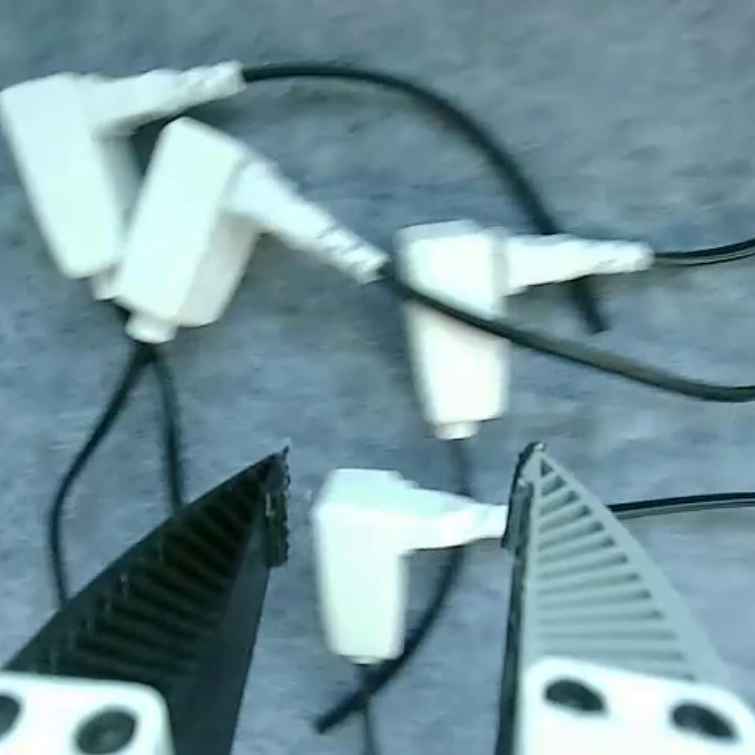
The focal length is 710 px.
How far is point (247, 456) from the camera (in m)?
0.224
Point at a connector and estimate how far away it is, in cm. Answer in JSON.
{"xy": [368, 557], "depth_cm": 19.8}
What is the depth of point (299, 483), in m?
0.224
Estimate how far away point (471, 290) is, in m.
0.172
